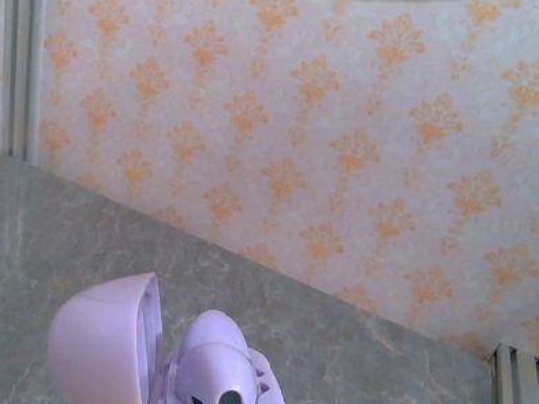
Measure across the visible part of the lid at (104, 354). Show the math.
Physical span ~ 1.7 cm
Endpoints: (48, 354), (160, 354)
Span in pixels = 160 - 48 = 112 px
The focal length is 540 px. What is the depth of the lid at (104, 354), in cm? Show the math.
Depth = focal length * physical span / span in pixels = 540 * 1.7 / 112 = 8.2 cm
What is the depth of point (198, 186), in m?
0.732
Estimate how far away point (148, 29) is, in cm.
67.5
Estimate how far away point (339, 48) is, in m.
0.592
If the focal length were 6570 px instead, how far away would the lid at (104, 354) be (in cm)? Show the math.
Depth = focal length * physical span / span in pixels = 6570 * 1.7 / 112 = 99.7 cm
